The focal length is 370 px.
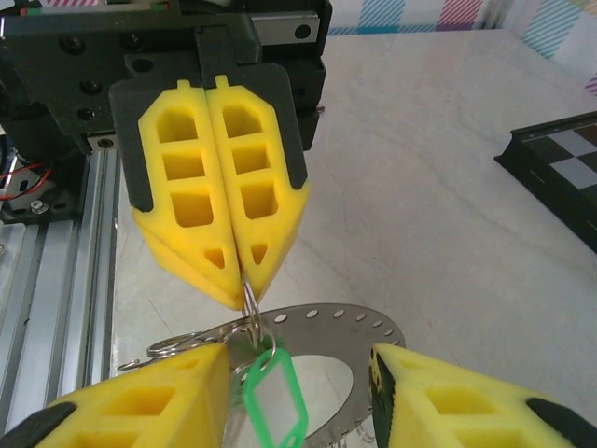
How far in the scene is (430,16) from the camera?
0.73 meters

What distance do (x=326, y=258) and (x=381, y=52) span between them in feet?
1.43

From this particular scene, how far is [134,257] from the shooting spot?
328 mm

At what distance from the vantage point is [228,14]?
0.392 feet

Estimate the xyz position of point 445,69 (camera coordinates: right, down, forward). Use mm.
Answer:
(247, -254, 594)

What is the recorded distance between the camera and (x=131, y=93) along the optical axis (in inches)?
3.99

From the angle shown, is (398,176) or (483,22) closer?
(398,176)

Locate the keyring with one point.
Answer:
(254, 320)

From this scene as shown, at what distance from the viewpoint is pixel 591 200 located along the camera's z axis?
14.15 inches

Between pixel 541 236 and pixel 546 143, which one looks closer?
pixel 541 236

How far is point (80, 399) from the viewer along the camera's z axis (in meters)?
0.07

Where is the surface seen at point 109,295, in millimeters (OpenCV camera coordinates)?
(-155, 59, 305)

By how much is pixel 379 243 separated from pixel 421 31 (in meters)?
0.59

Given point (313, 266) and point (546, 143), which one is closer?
point (313, 266)

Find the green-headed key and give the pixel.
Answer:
(276, 391)

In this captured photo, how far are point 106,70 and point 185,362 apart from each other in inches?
3.67

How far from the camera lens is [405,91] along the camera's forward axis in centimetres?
54.2

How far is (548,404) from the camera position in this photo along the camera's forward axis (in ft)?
0.21
